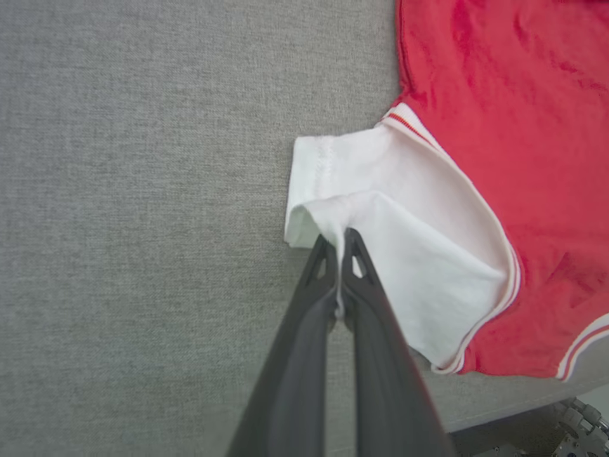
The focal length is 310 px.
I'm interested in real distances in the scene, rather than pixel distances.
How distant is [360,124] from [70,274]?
0.486 feet

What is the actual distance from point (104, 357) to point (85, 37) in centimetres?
14.0

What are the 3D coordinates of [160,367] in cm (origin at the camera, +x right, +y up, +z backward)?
(-6.1, -5.9, -13.7)

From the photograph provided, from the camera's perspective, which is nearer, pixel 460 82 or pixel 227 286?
pixel 227 286

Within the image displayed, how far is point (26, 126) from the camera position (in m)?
0.13

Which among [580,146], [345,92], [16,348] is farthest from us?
[580,146]

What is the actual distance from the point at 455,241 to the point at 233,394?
0.414 ft

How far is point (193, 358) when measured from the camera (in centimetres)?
14.0

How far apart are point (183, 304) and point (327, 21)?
0.530ft

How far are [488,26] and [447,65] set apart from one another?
0.154 ft

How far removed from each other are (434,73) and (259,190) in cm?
11.9

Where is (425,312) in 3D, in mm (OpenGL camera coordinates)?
(58, -40, -146)

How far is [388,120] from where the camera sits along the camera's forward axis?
0.492 feet

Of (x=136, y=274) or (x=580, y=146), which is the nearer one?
(x=136, y=274)

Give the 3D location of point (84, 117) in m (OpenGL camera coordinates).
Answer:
(-0.094, 0.048, -0.135)

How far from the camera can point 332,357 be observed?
15.7cm

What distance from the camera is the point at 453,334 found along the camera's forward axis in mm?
148

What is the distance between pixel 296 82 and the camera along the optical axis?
15.6 cm

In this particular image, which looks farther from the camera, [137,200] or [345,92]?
[345,92]

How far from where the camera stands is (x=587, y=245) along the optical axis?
0.583 ft

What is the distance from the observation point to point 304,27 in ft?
0.52

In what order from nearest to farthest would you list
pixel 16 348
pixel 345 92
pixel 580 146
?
pixel 16 348
pixel 345 92
pixel 580 146

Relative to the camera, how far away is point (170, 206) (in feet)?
0.46
